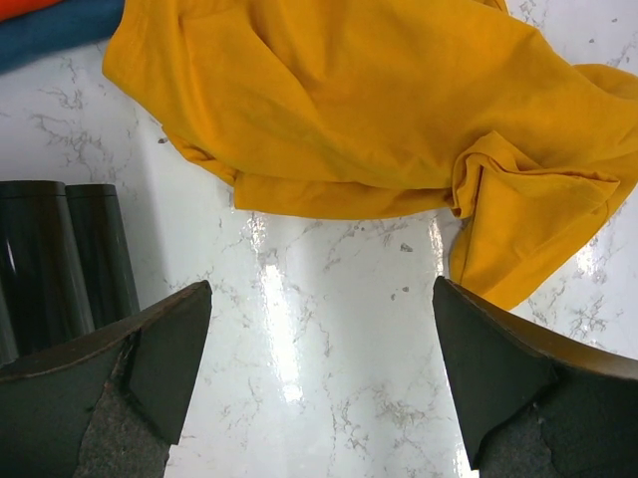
If you stretched a string from the point at 510,69 straight to the point at 384,213, how long would it be? In cm, please. Number only.
12.5

From the camera's point of view, which is nearer: the point at 452,95 or the point at 55,87?
point at 452,95

Q: distance between the point at 180,46 and the point at 306,326? In cm, please. Number only.
21.8

Where along the depth axis is the point at 180,46, counting from the camera? In cm, please. Number only.
23.9

Give me the depth of the point at 517,398. In cm, please. Number only.
8.5

If I'm looking through this camera, how far away is the point at 510,69? In cm, please. Number only.
23.5

Estimate, in the real 3D scene, the distance from the point at 517,398 to the point at 452,95. In cm, please. Number only.
20.3

